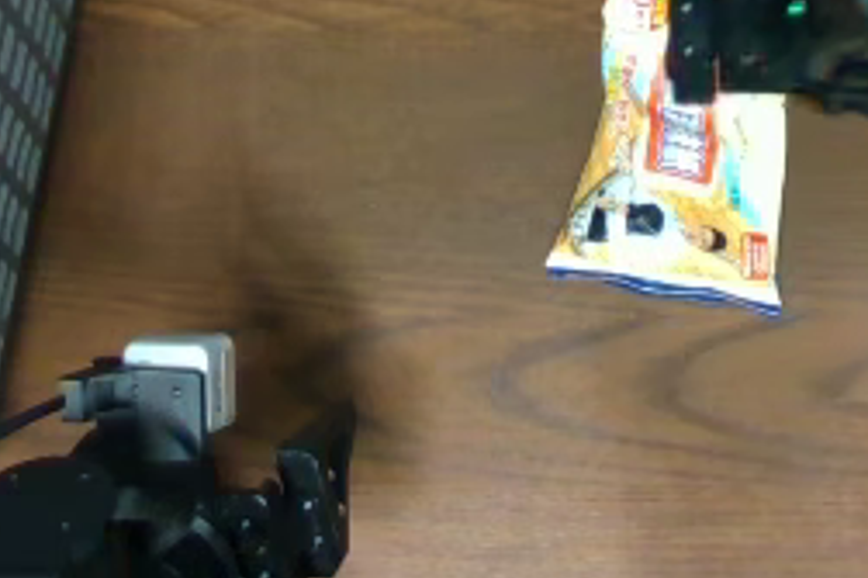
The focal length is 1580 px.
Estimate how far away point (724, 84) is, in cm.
74.5
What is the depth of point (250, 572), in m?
0.713
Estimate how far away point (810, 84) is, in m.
0.749
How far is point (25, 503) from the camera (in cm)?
59.9
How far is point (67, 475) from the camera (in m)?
0.612
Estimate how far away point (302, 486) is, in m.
0.715
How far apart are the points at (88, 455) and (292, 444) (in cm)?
11.4
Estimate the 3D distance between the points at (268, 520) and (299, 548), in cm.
4.2
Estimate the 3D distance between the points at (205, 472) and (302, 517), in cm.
4.8
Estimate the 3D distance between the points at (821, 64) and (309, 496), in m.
0.304
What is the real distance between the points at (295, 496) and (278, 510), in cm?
2.3
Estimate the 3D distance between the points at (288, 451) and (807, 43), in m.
0.298
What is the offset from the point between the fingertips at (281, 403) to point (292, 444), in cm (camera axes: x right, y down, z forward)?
2.1, 0.5, -8.0
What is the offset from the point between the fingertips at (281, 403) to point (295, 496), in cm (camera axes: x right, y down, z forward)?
2.3, 2.8, -8.1
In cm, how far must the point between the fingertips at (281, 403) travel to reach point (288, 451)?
8.9
